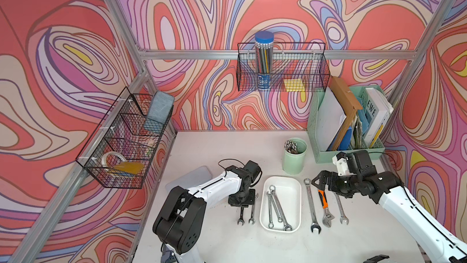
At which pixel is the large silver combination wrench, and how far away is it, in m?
(315, 226), 0.875 m
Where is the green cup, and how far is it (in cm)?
(293, 163), 98.4 cm
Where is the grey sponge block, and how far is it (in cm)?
(161, 105), 82.3 cm
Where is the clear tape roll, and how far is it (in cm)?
(104, 163), 66.6 cm
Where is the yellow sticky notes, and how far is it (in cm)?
(298, 85), 93.1 cm
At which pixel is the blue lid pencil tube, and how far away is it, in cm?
(264, 66), 79.4 cm
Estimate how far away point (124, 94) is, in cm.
83.3
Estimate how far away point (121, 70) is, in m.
0.822
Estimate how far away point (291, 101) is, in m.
1.128
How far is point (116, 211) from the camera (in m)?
0.801
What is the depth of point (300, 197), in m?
0.891
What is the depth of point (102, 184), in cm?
68.2
